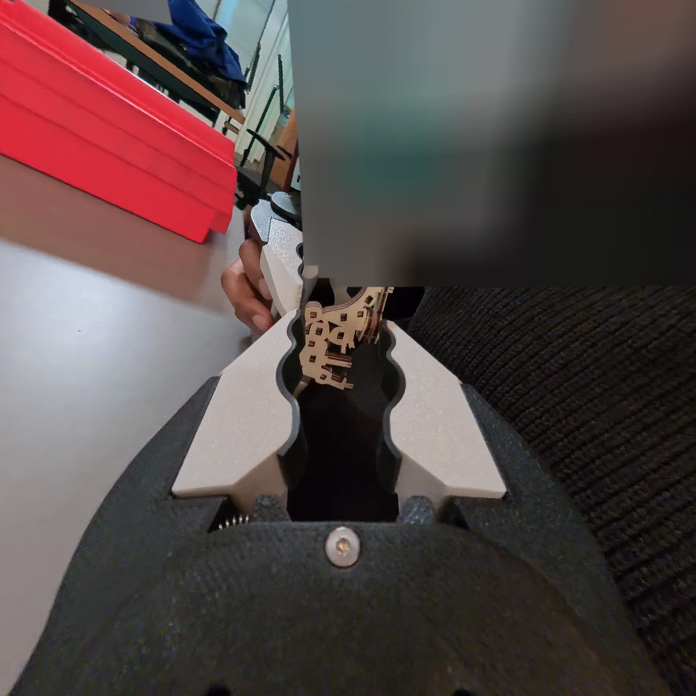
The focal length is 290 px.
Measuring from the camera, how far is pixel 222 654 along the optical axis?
1.55 inches

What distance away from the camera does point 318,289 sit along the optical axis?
10.54 inches

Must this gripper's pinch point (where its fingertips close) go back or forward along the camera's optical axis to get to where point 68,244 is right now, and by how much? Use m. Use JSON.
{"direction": "forward", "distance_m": 0.083}

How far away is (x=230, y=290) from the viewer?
219mm

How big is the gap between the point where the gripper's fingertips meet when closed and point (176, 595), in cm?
12.3

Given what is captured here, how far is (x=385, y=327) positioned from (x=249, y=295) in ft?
0.401

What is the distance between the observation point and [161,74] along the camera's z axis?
119.9 centimetres

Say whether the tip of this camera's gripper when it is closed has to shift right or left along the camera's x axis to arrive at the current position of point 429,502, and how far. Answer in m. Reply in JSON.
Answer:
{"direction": "right", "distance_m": 0.017}

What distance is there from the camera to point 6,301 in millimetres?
171

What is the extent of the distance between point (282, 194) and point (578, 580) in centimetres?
27.3

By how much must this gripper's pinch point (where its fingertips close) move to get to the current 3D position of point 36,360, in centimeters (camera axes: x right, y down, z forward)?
(-16.7, 2.1, 0.4)

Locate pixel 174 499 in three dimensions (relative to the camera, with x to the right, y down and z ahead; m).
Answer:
(-0.036, 0.032, 0.061)

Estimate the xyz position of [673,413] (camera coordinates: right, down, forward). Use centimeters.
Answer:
(11.6, 2.3, 10.4)

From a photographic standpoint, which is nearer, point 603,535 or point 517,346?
point 603,535

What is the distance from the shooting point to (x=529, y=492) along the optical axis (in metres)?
0.063

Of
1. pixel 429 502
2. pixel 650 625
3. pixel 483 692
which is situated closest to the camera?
pixel 483 692

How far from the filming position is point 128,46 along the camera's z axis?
1134 millimetres

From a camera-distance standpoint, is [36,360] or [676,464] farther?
[36,360]

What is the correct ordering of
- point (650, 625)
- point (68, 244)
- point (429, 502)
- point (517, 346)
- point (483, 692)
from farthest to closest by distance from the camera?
point (68, 244)
point (517, 346)
point (650, 625)
point (429, 502)
point (483, 692)

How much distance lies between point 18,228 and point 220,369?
0.180m

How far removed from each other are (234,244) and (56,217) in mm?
203

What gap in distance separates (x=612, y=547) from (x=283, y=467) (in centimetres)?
12.0

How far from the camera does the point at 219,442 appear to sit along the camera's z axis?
0.073 meters

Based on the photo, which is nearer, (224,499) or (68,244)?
(224,499)

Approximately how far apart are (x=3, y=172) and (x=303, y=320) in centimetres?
33.2

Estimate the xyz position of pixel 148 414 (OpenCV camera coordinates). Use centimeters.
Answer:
(-11.6, 3.9, 17.0)

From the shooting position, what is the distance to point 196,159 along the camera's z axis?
302mm
